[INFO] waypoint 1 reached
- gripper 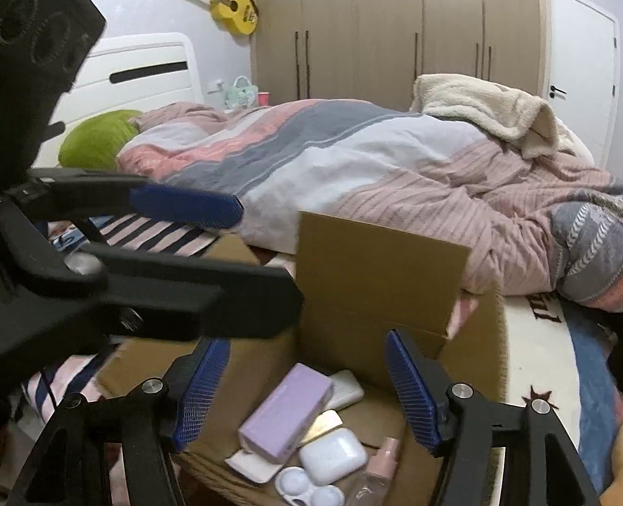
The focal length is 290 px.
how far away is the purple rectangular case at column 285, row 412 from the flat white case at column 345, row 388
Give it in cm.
7.0 cm
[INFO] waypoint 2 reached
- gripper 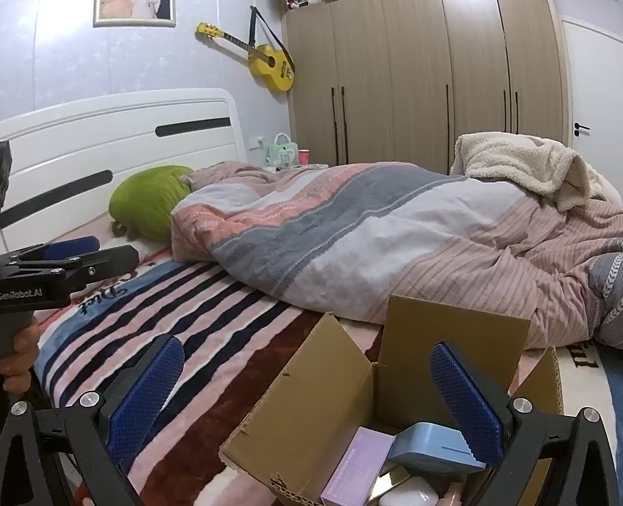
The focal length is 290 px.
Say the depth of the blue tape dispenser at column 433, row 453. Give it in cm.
17.4 cm
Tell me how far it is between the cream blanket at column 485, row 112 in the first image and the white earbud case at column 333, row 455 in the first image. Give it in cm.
72.7 cm
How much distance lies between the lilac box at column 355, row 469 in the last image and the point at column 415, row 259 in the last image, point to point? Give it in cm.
32.6 cm
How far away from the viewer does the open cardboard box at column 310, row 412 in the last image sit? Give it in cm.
19.2 cm
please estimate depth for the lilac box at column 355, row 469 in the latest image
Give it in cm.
20.7 cm
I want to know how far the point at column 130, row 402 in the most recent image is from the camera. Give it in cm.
6.6 cm
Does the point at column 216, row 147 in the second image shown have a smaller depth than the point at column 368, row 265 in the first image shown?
no
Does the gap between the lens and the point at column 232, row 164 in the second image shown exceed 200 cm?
no
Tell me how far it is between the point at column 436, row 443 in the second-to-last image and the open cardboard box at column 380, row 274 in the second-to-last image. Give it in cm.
15.3 cm
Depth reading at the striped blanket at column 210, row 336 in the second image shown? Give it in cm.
47.4 cm
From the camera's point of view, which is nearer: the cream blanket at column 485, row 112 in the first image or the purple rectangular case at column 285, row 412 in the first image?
the purple rectangular case
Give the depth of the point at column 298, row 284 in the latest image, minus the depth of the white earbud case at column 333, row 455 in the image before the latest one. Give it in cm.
32.6 cm
